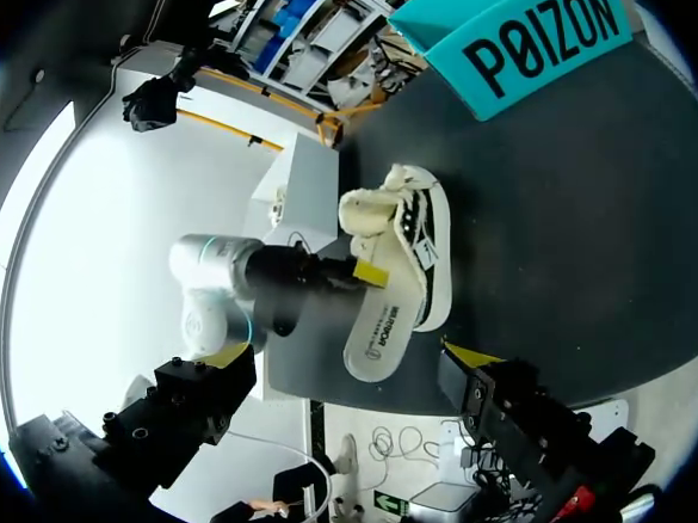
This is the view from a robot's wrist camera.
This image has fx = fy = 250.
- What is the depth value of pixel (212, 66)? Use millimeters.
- 1329 millimeters.
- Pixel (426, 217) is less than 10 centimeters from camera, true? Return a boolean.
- False
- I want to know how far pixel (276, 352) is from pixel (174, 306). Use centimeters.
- 104.5 centimeters.
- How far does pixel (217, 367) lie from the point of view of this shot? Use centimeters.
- 8.3 centimeters.
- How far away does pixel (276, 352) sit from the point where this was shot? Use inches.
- 28.2 inches.
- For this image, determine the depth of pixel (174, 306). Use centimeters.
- 129.3 centimeters.
